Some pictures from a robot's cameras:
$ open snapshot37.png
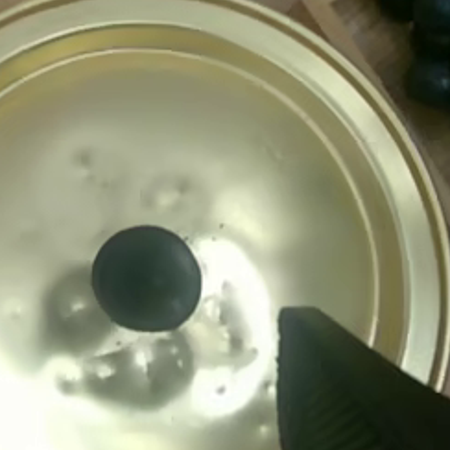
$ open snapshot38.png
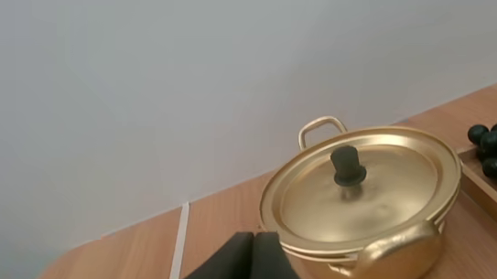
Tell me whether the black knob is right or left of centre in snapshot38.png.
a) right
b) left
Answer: a) right
